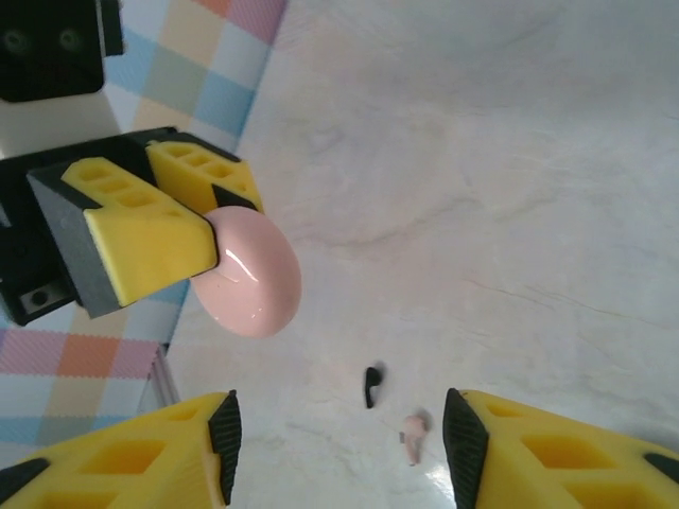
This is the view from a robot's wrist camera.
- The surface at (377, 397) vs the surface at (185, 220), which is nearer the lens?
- The surface at (185, 220).
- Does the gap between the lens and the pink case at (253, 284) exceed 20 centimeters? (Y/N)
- N.
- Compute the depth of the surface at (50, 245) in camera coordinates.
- 16.7 centimeters.
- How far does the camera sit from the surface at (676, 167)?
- 20.7 centimeters.
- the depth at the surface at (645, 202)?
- 21.4 centimeters.
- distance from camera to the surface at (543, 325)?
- 24.2 centimeters.
